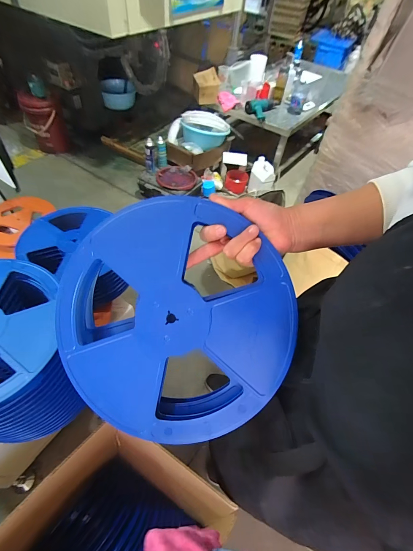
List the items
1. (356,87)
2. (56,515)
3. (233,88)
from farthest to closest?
(233,88) > (356,87) > (56,515)

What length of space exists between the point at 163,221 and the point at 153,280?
0.08m

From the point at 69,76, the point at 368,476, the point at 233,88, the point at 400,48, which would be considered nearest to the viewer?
the point at 368,476

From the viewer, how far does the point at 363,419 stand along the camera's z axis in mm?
180

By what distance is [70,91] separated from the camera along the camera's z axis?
2.29 metres

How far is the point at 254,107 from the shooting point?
85.26 inches

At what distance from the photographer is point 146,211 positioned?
1.215 ft

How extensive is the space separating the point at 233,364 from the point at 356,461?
174 mm

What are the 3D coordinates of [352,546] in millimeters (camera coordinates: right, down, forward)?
(181, 338, 287)

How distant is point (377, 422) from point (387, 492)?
0.04 meters

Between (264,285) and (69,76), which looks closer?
(264,285)

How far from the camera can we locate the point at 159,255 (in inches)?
14.37

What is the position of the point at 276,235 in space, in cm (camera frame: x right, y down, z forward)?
(9.1, -4.6, 35.9)

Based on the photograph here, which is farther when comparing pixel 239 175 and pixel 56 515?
pixel 239 175

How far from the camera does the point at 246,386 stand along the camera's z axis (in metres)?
0.33

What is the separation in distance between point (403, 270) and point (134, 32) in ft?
7.38

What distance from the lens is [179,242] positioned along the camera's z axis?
1.196 feet

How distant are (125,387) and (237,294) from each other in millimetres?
200

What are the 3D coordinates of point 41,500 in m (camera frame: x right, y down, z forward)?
(-0.354, 0.489, 0.487)

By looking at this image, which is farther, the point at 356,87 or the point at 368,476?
the point at 356,87

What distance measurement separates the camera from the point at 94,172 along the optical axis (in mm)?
2303

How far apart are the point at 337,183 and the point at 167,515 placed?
1243 millimetres

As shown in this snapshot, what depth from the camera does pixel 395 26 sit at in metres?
0.80
